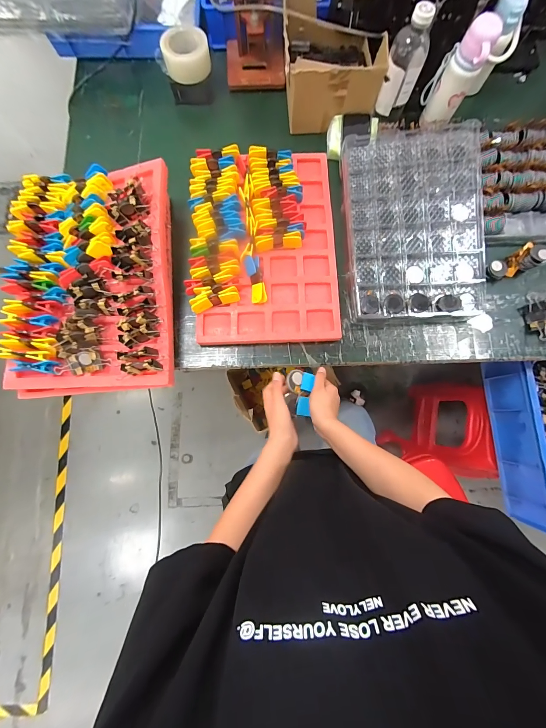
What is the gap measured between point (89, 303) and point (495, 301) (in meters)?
0.94

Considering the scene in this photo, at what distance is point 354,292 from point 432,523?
0.50 meters

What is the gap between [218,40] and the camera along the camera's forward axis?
2.718 feet

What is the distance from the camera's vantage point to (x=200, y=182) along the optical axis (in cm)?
70.1

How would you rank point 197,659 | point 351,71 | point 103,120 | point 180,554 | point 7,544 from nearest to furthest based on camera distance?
point 197,659, point 180,554, point 351,71, point 103,120, point 7,544

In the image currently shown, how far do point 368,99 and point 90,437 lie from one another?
1646 millimetres

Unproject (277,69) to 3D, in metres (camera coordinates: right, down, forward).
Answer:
(0.013, -0.837, 0.815)

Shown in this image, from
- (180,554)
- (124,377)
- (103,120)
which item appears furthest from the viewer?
(103,120)

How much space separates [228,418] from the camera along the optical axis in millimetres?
1428

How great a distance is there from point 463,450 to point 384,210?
0.82 meters

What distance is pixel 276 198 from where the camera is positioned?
690 millimetres

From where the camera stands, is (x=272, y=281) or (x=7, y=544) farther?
(x=7, y=544)

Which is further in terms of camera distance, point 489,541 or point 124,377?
point 124,377

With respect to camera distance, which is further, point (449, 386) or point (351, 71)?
point (449, 386)

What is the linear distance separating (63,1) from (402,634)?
130.3cm

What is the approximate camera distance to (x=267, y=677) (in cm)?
19.5

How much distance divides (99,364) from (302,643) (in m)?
0.59

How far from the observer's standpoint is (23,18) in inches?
28.58

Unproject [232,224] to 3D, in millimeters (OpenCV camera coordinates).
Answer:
(-96, -333, 683)

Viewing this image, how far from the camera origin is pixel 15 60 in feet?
3.43

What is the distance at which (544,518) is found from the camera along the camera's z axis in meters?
0.71

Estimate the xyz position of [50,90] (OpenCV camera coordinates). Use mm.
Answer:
(-903, -1113, 1167)

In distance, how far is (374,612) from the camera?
8.81 inches
